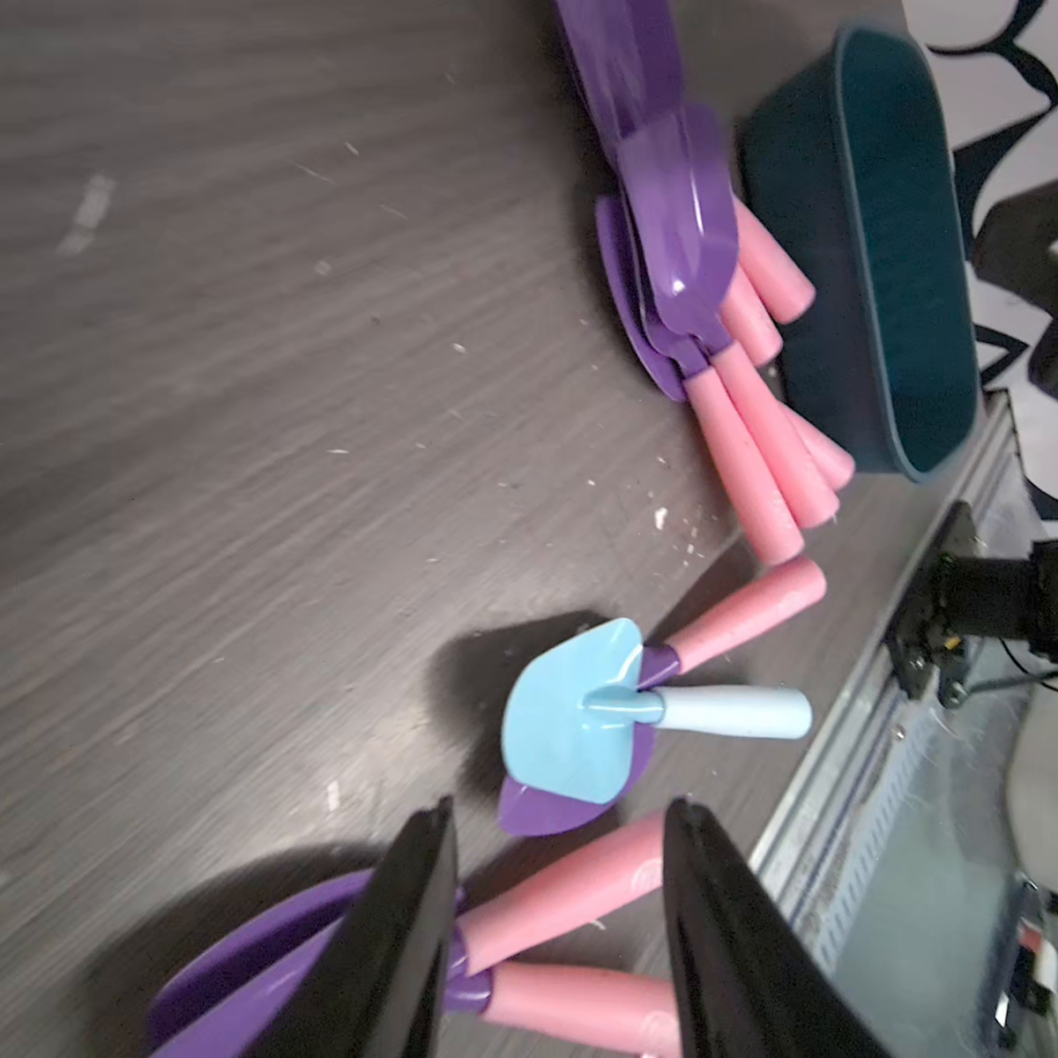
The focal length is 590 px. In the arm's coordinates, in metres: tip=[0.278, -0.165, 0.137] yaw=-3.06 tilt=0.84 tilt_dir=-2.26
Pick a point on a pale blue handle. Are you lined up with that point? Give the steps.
Pale blue handle: pixel (719, 711)
Going straight down, the gripper lands at: (549, 843)
Gap right in the image ≈ 0.183 m
Gap up in the image ≈ -0.022 m, ignoring height (the point only appears above the landing spot because of the viewpoint)
Image right, in the arm's axes = (cos(yaw), sin(yaw)) = (cos(-3.06), sin(-3.06)) = (-0.997, -0.082)
Image up, in the arm's axes = (-sin(yaw), cos(yaw)) = (0.082, -0.997)
Move = gap right × image right + gap up × image up = 0.183 × (-0.997, -0.082) + (-0.022) × (0.082, -0.997) = (-0.184, 0.007) m
Goal = tip + move = (0.278, -0.165) + (-0.184, 0.007) = (0.094, -0.158) m
Distance to move = √((-0.184)² + 0.007²) = 0.184 m
Lined up (within 0.02 m)? 0.184 ≥ 0.02, so no
